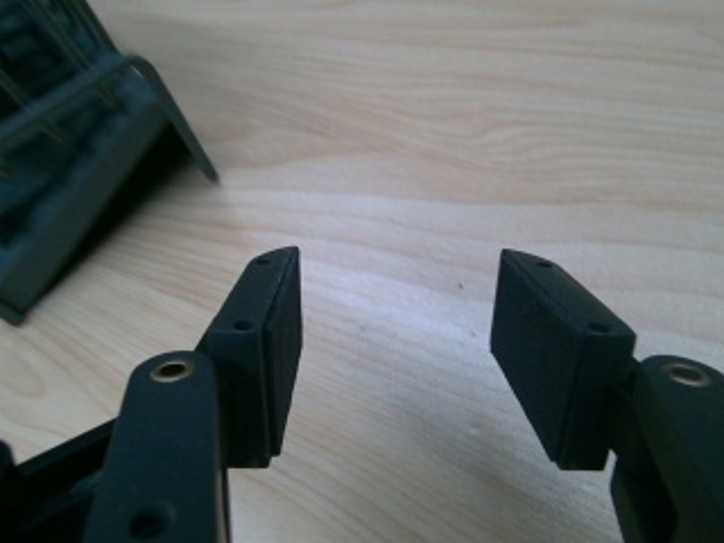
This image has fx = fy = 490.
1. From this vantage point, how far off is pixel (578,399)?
about 0.077 metres
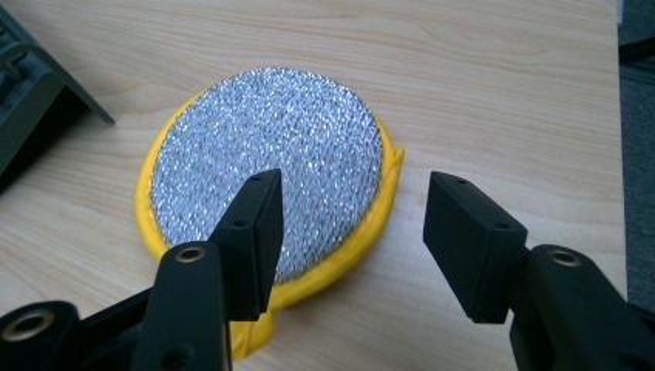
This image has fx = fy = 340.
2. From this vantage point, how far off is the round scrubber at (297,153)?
about 0.148 metres
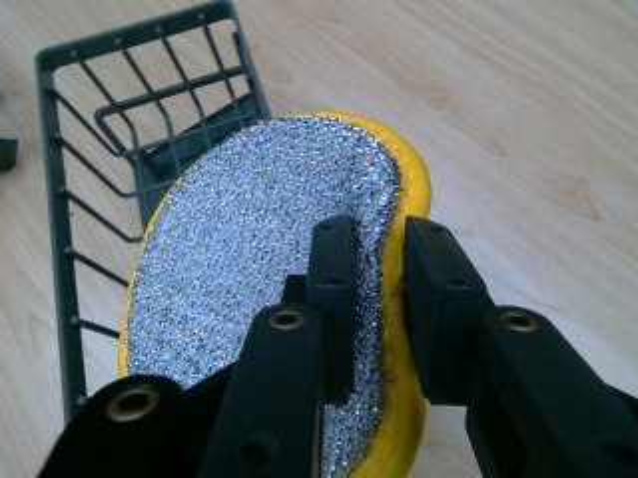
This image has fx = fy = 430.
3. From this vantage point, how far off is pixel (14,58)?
about 0.345 metres
